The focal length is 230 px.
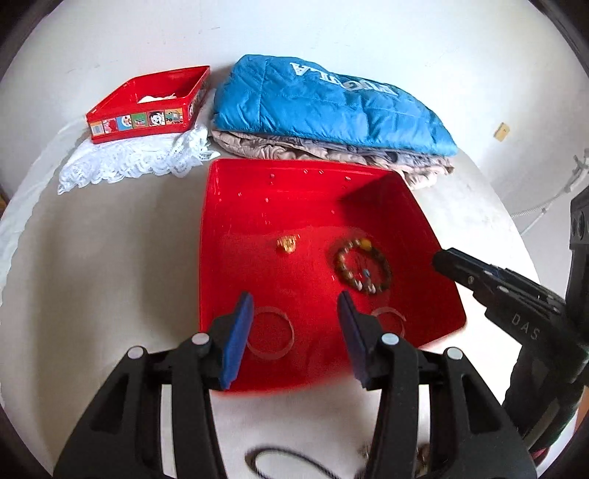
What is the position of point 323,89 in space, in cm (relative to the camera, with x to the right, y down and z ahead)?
(4.6, -25.7, 31.6)

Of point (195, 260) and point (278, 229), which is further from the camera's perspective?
point (278, 229)

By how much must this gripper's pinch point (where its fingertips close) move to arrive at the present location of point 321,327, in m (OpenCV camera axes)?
(0.027, 0.053, 0.091)

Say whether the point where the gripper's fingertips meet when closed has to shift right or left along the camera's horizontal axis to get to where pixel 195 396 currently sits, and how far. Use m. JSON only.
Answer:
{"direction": "left", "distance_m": 0.029}

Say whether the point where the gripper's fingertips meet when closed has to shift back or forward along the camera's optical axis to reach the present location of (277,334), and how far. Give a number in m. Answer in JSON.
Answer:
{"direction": "forward", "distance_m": 0.079}

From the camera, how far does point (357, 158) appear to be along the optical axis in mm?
356

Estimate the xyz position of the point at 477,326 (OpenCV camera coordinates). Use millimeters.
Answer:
(285, 131, 252)

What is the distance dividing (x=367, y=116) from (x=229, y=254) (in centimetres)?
31.1

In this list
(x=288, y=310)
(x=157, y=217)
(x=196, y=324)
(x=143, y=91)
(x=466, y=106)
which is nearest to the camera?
(x=196, y=324)

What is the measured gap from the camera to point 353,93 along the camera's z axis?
1.106 feet

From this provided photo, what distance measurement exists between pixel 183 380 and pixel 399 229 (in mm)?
300

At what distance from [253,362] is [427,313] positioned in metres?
0.209

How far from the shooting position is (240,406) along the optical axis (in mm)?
164

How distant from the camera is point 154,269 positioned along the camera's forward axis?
0.217m

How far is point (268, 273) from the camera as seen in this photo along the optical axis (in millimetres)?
245

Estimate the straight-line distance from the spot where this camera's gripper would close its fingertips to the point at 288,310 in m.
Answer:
0.102

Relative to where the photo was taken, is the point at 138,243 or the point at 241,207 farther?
the point at 241,207

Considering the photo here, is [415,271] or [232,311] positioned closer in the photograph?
[232,311]

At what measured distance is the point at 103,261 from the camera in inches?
8.03

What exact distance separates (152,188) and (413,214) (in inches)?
14.38

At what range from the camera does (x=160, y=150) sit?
0.959 feet

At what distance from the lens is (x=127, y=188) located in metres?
0.268

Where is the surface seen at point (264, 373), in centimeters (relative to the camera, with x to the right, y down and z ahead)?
(-2.9, 12.3, 18.6)

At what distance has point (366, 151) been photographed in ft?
1.193

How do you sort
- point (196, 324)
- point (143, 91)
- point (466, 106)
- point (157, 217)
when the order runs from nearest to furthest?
point (196, 324) → point (157, 217) → point (143, 91) → point (466, 106)
